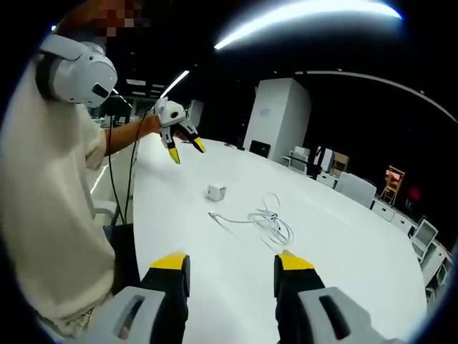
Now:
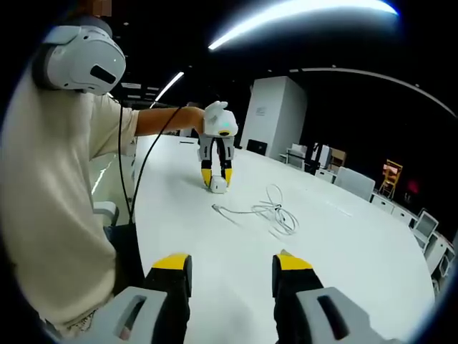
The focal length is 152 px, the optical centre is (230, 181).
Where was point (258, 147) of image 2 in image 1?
[261, 149]
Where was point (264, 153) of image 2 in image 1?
[267, 155]
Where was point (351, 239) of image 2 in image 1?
[345, 251]
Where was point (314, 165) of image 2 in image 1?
[316, 170]
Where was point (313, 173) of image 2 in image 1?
[315, 178]
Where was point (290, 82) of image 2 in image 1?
[295, 84]
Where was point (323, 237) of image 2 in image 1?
[317, 248]
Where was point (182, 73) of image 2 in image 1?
[188, 71]
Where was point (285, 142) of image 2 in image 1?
[289, 145]
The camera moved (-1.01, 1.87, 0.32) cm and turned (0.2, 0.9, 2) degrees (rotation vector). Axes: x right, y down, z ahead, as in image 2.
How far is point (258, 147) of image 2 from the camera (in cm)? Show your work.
Match in image 1: (261, 149)
Lens distortion: small
With the camera's turn undone = (261, 149) rotated by (-0.2, -0.9, -2) degrees = (257, 149)
Shift in y = 149 − 147 = 2 px, too small to triangulate
Estimated depth ≈ 293.4 cm
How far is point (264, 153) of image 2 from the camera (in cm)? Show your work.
Match in image 1: (267, 155)
Lens distortion: small
With the camera's turn undone = (267, 155) rotated by (-0.2, -0.9, -2) degrees = (264, 154)
Shift in y = 154 − 153 = 1 px, too small to triangulate
Estimated depth ≈ 288.7 cm
